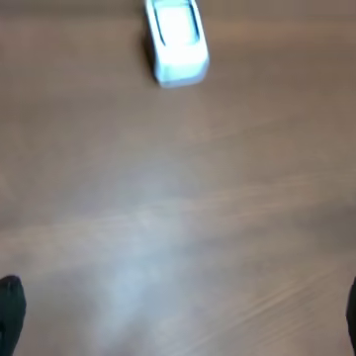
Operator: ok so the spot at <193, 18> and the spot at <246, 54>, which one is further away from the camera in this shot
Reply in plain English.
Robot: Between the spot at <246, 54> and the spot at <193, 18>, the one that lies farther from the camera is the spot at <246, 54>.
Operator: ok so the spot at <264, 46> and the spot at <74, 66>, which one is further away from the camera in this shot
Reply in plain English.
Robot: Between the spot at <74, 66> and the spot at <264, 46>, the one that lies farther from the camera is the spot at <264, 46>.
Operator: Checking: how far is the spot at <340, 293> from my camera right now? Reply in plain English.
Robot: The distance from the camera to the spot at <340, 293> is 50.3 cm.
